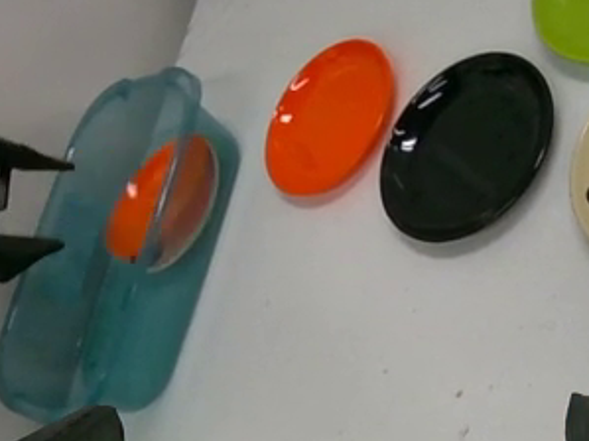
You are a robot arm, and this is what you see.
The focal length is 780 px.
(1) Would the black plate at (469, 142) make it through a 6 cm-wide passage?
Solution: No.
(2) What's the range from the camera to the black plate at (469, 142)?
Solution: That's 56.9 cm.
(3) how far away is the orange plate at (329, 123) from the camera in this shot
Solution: Somewhere near 68.9 cm.
